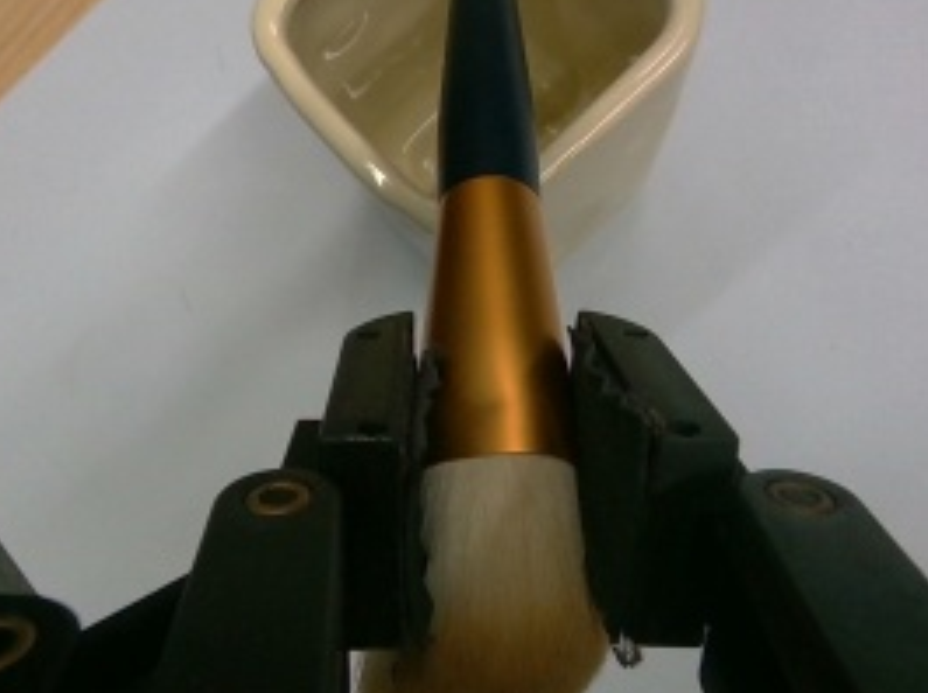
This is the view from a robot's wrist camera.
**Question:** the gold ferrule near (492, 337), width
Measure in mm. Number only.
**Answer:** 18

**Question:** What is the distance between the camera and the cream square cup near (355, 1), in mm? Number only.
**Answer:** 198

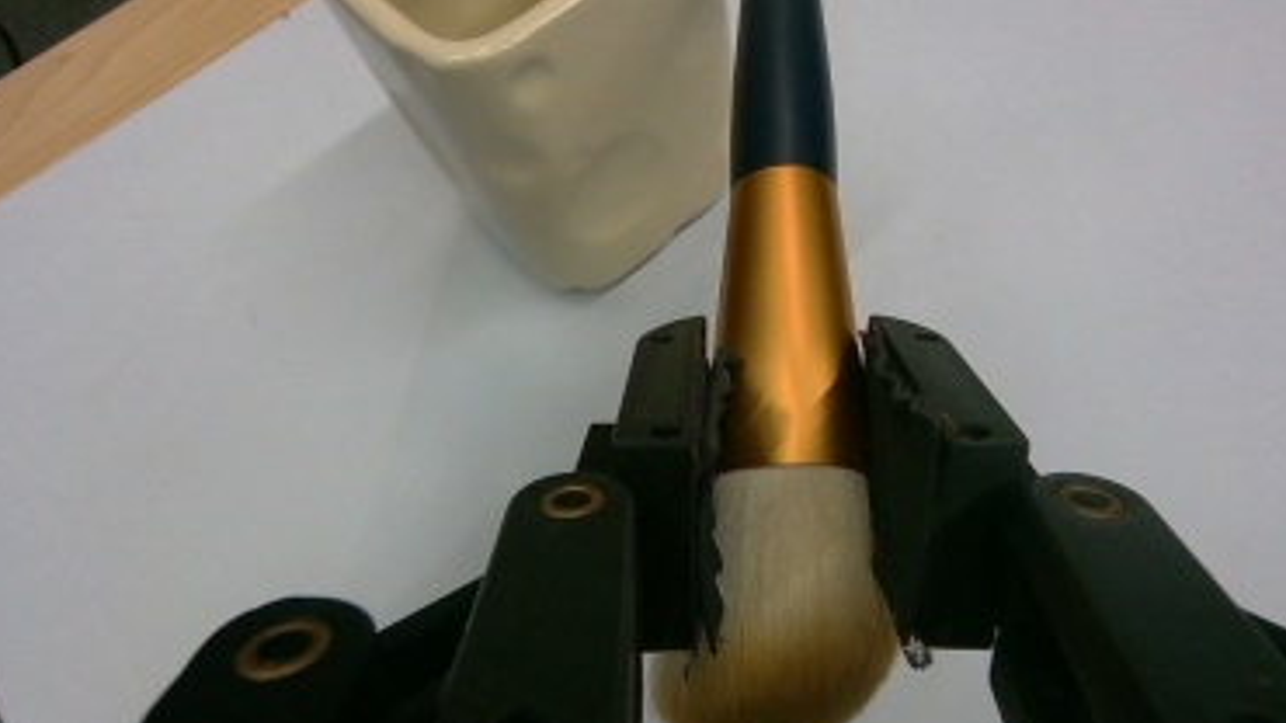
**Question:** What is the distance between the camera and the makeup brush near (749, 696), in mm? Number only.
**Answer:** 81

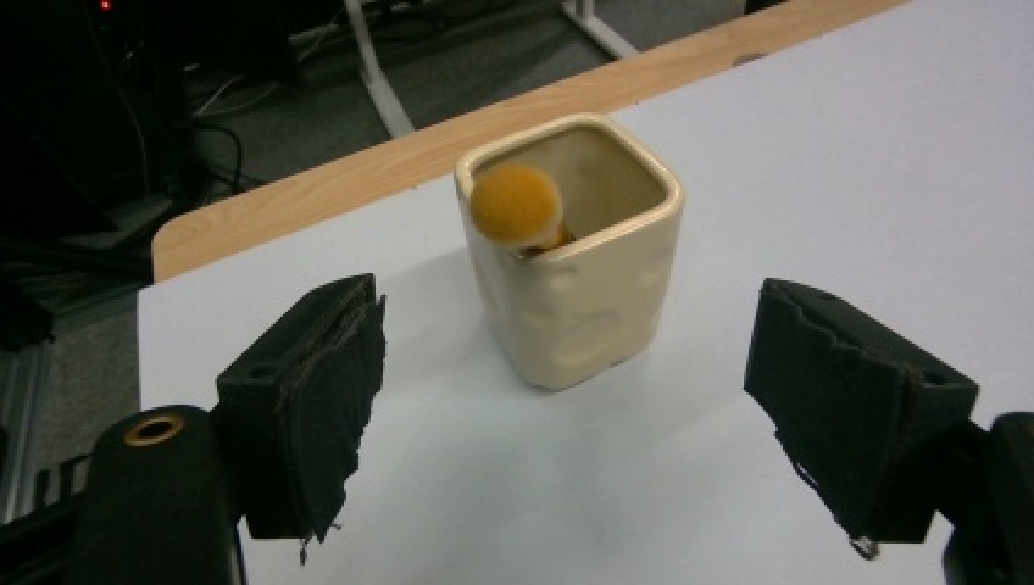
**Question:** What is the distance between the camera and the cream square cup near (571, 298), in mm? Number only.
**Answer:** 216

